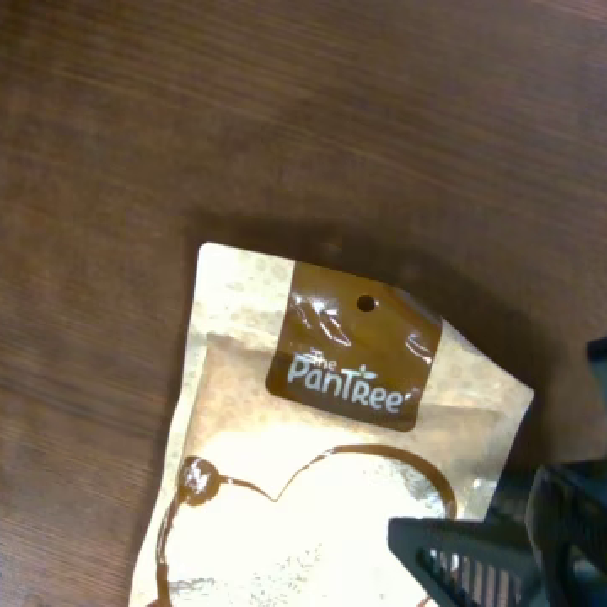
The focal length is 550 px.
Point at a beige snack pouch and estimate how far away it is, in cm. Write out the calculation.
Pixel: (346, 422)
Endpoints: (173, 424), (493, 490)
Size in pixels = √((493 - 173)² + (490 - 424)²) = 327 px
Real size ≈ 15.0 cm
Depth = focal length × real size / size in pixels = 550 × 15.0 / 327 = 25.2 cm
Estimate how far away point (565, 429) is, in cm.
26.9
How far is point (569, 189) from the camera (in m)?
0.273
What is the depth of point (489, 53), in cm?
27.7
